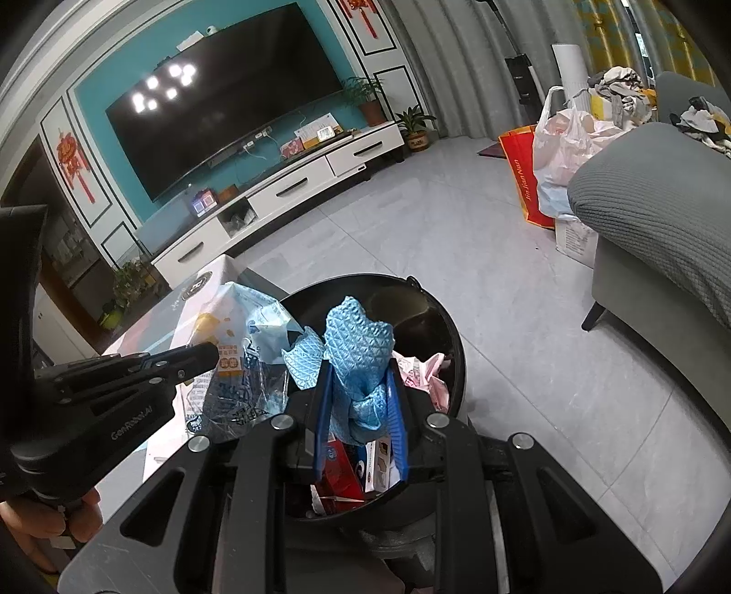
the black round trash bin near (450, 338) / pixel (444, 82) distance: 247.0 centimeters
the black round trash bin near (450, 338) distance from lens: 17.8 centimeters
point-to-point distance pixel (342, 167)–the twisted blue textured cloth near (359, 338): 196.4 centimeters
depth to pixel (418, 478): 6.3 centimeters
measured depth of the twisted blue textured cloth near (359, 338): 10.6 centimeters
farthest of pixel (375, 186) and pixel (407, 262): Pixel (375, 186)
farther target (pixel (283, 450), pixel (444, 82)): Pixel (444, 82)
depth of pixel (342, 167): 183.0 centimeters
